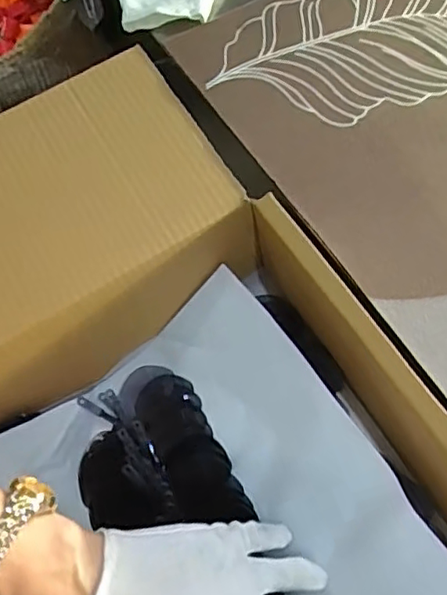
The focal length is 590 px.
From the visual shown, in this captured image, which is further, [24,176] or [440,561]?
[24,176]

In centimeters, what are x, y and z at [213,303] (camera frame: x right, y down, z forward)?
(-0.8, 0.4, 47.0)

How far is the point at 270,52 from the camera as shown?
486 millimetres

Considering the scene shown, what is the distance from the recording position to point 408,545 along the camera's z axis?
389mm

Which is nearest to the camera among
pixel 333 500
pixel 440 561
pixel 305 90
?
pixel 440 561

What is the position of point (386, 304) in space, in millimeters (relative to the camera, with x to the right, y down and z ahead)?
(106, 4, 382)

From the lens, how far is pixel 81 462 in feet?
1.54

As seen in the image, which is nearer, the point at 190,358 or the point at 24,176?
the point at 24,176

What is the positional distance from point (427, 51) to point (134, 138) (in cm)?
26.7

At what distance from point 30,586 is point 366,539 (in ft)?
0.69

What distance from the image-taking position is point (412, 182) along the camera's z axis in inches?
16.53

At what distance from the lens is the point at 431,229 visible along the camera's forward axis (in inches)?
15.86

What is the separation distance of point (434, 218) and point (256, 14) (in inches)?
9.93

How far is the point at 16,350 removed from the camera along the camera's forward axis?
0.41 m

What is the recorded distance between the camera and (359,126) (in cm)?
44.6

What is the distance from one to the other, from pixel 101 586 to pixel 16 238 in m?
0.23

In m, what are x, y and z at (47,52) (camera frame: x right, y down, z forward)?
(-0.172, -0.240, 0.564)

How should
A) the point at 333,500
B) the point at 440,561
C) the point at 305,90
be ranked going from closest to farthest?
1. the point at 440,561
2. the point at 333,500
3. the point at 305,90

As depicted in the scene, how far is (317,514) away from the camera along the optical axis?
42.6 centimetres

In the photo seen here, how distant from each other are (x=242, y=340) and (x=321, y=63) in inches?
9.55

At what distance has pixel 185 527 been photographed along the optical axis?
407mm

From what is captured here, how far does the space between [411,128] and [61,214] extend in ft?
0.89

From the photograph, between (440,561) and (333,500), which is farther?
(333,500)
